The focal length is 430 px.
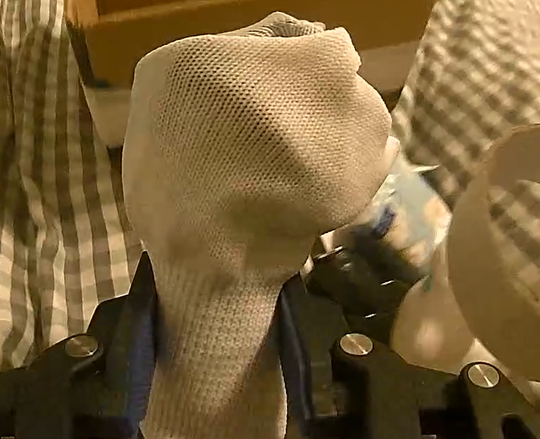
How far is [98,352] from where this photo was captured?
0.248 ft

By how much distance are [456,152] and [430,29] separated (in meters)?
0.16

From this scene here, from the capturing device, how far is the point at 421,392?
7.4 cm

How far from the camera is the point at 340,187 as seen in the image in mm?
89

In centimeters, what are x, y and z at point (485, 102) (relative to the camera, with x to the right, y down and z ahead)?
(15.6, -7.6, 27.3)

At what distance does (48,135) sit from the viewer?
0.26 metres

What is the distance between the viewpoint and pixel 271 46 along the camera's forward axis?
0.08 meters

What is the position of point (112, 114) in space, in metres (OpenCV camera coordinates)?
(-0.085, -0.055, 0.217)

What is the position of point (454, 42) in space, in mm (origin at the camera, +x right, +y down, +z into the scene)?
(165, -146, 330)

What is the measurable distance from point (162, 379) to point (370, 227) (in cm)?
13.1

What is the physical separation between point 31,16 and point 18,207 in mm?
213

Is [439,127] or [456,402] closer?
[456,402]

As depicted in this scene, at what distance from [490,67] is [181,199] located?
29.6 cm

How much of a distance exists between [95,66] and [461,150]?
23.2cm

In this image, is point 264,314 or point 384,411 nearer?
point 384,411

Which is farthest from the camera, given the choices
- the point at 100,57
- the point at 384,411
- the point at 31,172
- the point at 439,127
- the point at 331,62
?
the point at 439,127

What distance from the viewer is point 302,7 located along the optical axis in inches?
7.92

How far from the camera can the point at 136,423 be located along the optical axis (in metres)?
0.07

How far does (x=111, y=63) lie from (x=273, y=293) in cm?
14.9

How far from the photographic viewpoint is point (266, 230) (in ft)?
0.30

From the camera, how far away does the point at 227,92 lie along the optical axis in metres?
0.08

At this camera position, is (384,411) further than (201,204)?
No

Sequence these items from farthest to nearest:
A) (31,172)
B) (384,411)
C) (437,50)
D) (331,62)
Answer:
(437,50)
(31,172)
(331,62)
(384,411)
